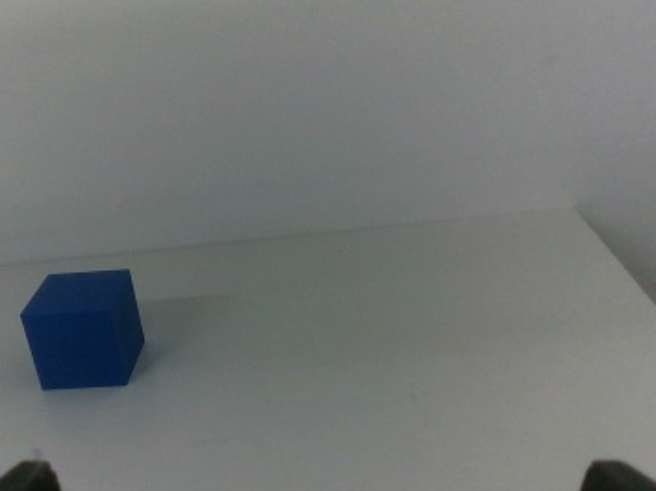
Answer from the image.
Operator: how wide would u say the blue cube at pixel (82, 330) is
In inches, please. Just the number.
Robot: 2.8
